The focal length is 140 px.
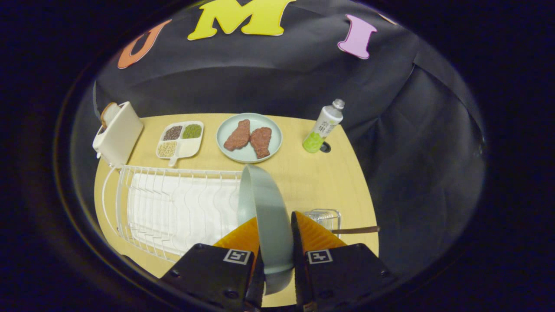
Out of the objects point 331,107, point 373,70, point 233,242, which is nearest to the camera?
point 233,242

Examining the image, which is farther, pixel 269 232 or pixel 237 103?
pixel 237 103

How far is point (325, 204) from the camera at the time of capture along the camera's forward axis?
0.385m

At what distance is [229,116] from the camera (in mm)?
519

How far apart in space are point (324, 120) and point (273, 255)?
13.75 inches

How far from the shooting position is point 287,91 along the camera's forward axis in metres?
0.544

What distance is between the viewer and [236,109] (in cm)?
59.0

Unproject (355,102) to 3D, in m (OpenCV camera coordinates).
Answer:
(0.399, -0.349, 0.615)

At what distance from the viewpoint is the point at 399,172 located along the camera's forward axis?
570mm

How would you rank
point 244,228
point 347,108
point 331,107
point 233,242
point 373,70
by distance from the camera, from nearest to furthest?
point 233,242, point 244,228, point 331,107, point 373,70, point 347,108

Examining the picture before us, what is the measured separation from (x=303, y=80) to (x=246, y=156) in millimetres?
430

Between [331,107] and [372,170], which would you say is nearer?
[331,107]

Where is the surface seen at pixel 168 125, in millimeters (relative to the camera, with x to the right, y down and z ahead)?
(-459, -154, 409)

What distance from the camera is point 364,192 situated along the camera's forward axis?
0.443 metres

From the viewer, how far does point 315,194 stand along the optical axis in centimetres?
39.6

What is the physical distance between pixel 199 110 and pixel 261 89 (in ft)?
1.024

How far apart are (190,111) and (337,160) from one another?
695 mm

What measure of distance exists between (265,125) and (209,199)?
34.5cm

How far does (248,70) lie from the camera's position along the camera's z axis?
1.360ft

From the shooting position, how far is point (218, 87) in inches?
17.88

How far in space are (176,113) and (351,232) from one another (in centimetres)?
82.6

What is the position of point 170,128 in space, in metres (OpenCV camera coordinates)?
(-0.432, -0.135, 0.402)

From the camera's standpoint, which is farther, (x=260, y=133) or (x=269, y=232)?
(x=260, y=133)
